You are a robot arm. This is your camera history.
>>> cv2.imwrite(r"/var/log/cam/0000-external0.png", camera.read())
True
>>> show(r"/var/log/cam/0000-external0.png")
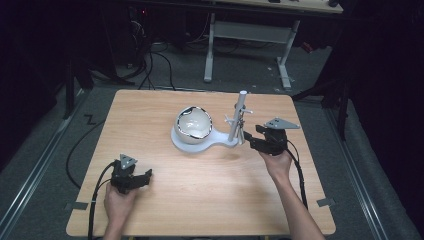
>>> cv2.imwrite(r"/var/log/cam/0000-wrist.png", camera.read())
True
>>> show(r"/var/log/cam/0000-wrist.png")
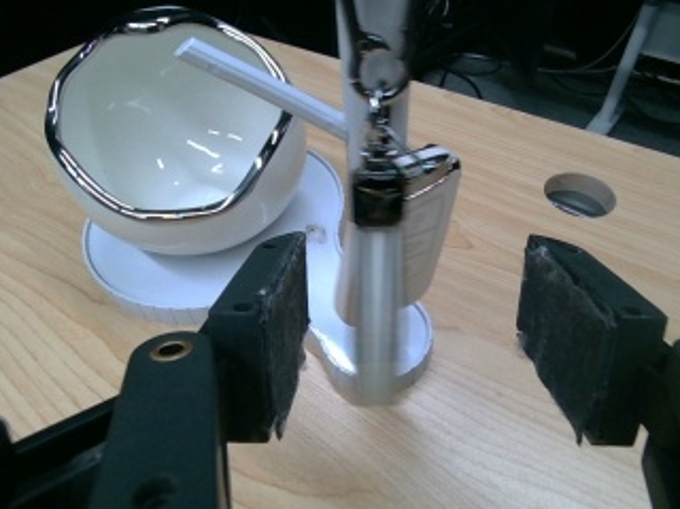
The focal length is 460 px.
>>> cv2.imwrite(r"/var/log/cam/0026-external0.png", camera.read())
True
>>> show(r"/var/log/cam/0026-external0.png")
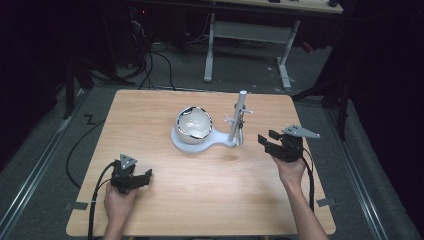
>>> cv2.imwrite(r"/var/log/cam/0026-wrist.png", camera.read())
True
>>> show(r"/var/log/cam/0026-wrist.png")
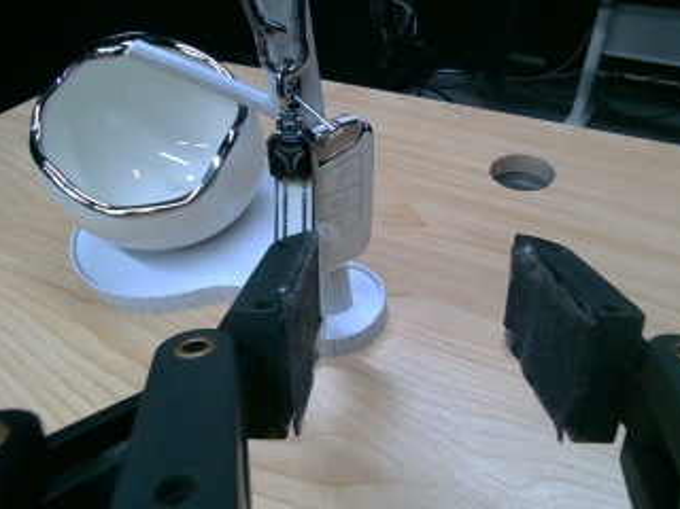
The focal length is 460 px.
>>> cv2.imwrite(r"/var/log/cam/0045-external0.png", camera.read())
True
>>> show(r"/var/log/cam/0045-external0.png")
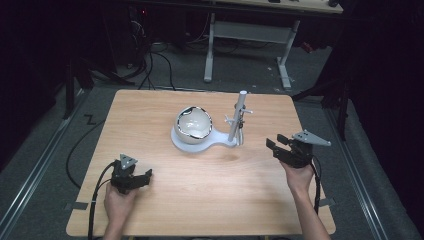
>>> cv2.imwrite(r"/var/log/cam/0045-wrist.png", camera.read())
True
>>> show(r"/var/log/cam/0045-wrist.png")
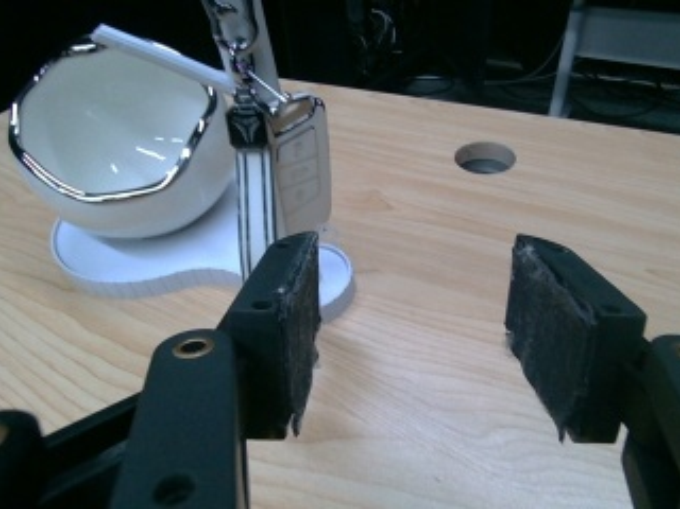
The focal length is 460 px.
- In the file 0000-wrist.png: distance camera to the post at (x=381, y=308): 141mm
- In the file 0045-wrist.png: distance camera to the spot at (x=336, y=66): 1620mm
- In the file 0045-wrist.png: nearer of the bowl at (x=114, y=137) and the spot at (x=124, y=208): The spot at (x=124, y=208)
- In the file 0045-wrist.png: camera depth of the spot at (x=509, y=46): 1916mm
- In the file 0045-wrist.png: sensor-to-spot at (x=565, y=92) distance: 1482mm
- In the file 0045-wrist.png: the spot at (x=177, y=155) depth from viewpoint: 361mm
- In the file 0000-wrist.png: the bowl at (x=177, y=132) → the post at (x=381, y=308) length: 222mm
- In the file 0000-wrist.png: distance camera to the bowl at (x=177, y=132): 305mm
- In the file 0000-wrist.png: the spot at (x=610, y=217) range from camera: 302mm
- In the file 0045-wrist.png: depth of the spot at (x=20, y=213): 410mm
